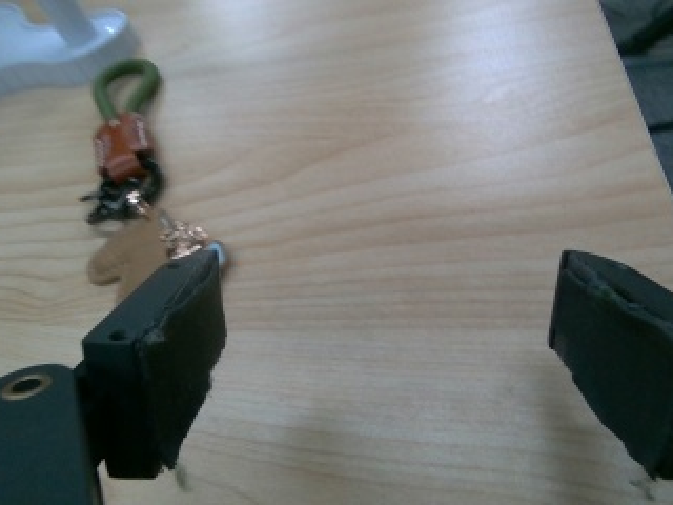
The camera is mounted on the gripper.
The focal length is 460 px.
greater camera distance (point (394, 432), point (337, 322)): point (337, 322)
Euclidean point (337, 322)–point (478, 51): 14.2 cm
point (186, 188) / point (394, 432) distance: 12.9 cm
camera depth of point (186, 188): 18.8 cm
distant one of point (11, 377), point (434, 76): point (434, 76)
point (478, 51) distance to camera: 19.9 cm
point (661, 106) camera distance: 105.1 cm
